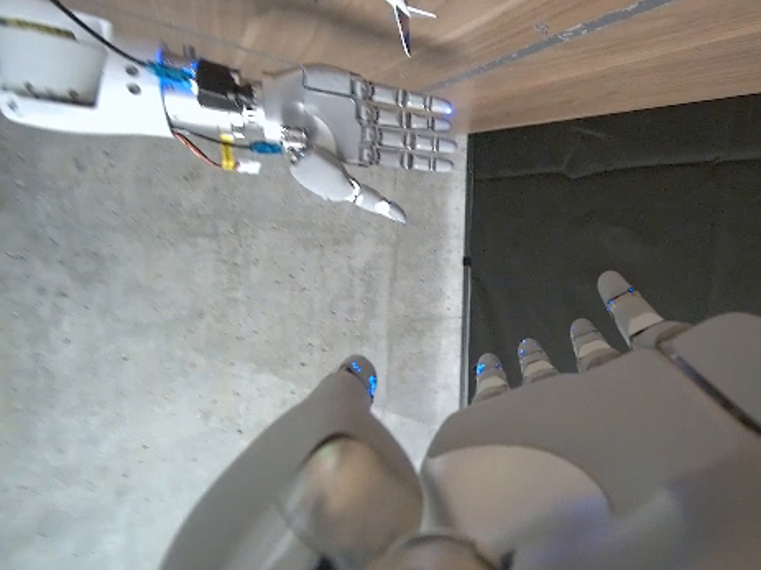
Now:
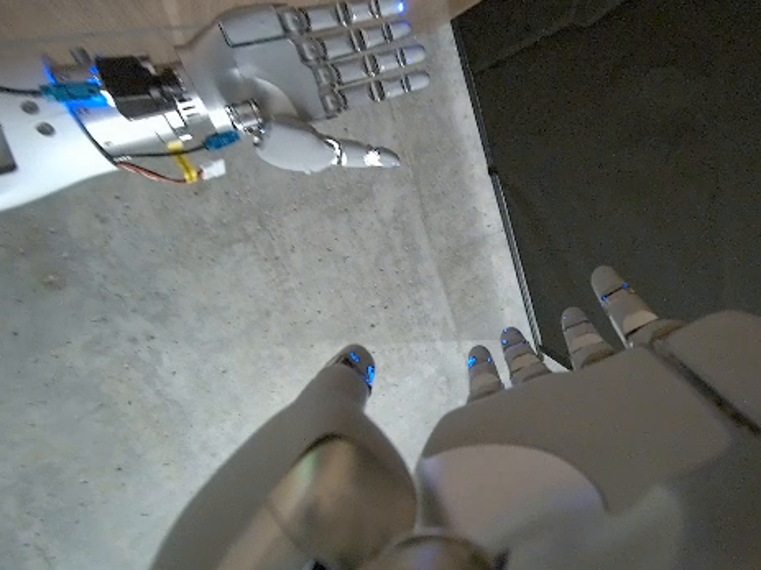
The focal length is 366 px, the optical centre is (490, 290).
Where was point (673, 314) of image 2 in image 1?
hidden
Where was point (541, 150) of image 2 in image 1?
[513, 258]
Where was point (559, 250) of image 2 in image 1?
[506, 350]
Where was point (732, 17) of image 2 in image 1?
[672, 210]
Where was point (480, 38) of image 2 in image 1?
[487, 155]
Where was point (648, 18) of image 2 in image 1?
[616, 189]
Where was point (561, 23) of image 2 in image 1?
[553, 169]
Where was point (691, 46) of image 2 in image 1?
[642, 220]
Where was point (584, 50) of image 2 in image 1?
[565, 194]
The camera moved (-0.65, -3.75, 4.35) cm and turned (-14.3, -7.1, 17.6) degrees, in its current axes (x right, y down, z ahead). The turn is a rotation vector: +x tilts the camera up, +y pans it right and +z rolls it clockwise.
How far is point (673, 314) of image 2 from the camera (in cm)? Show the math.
In image 1: hidden, so can't triangulate
Depth ≈ 65.7 cm
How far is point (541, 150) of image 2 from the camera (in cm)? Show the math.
In image 1: (513, 258)
Lens distortion: small, but non-square pixels can throw off triangulation
Depth ≈ 77.6 cm
